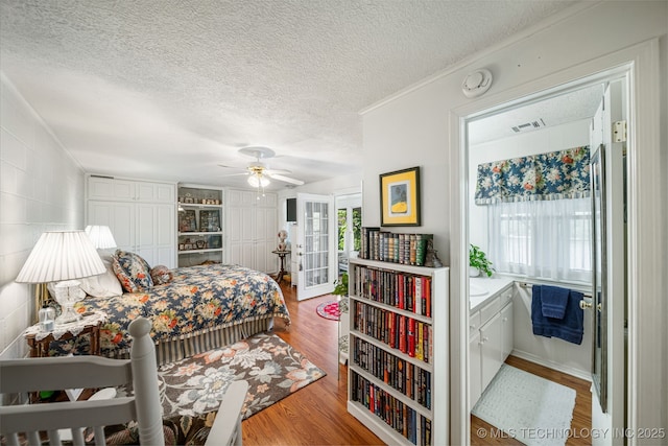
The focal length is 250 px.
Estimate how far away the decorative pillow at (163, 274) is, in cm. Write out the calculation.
Endpoints: (150, 275), (173, 275)
Actual size ~ 27.5 cm
Size in the image = 173 - 150 = 23 px
Distance from the camera = focal length * actual size / size in the image = 250 * 27.5 / 23 = 298.9 cm
